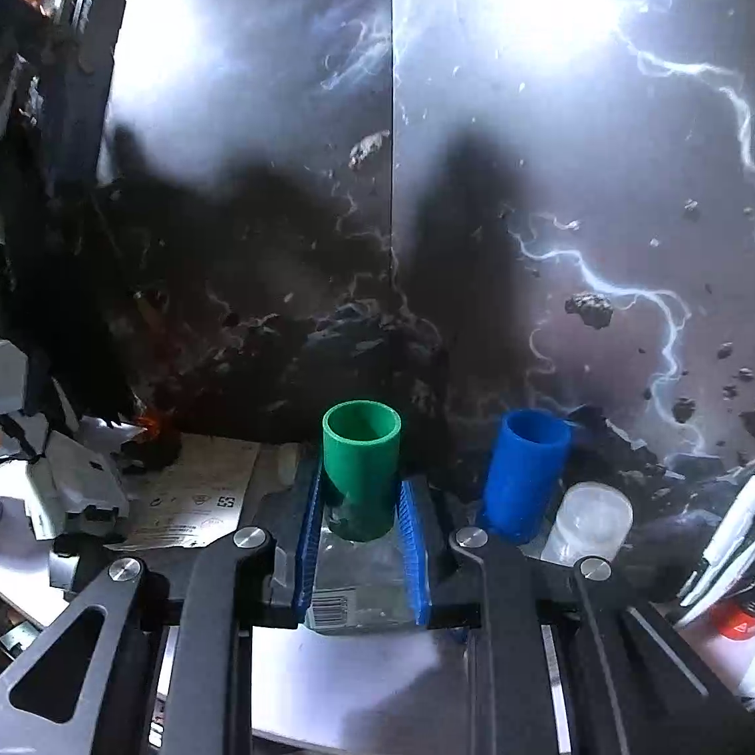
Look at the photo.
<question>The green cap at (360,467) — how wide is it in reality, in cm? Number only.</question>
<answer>2.0</answer>
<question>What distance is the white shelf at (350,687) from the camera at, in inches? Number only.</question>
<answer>3.9</answer>
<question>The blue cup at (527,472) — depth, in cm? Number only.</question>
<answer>9.7</answer>
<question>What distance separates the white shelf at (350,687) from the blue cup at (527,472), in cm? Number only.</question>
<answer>8.8</answer>
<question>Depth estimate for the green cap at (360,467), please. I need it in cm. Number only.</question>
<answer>10.1</answer>
